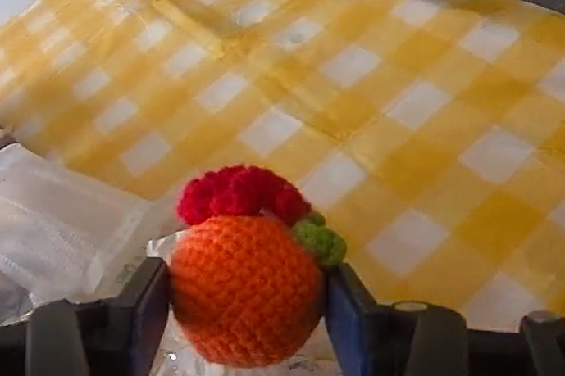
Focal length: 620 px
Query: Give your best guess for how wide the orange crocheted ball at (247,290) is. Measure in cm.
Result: 3.2
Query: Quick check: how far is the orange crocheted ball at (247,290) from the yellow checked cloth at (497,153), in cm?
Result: 19.2
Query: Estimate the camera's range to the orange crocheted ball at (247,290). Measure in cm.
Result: 12.4
